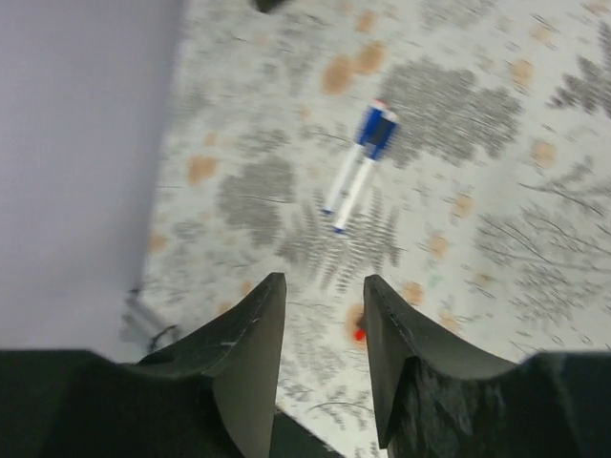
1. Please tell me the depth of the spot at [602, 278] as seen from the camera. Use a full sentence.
In this image, the depth of the spot at [602, 278] is roughly 0.22 meters.
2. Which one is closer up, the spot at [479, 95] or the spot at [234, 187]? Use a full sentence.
Of the two, the spot at [479, 95] and the spot at [234, 187], the one nearest the camera is the spot at [479, 95].
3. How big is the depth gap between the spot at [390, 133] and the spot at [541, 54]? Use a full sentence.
In this image, the spot at [390, 133] is behind the spot at [541, 54] by roughly 0.08 meters.
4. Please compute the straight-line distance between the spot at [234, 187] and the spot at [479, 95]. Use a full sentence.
In the real scene, the spot at [234, 187] and the spot at [479, 95] are separated by 0.31 meters, point to point.
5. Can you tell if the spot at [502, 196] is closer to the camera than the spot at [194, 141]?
Yes
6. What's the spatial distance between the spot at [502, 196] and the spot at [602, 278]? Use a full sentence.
From the spot at [502, 196] to the spot at [602, 278] it is 0.08 meters.
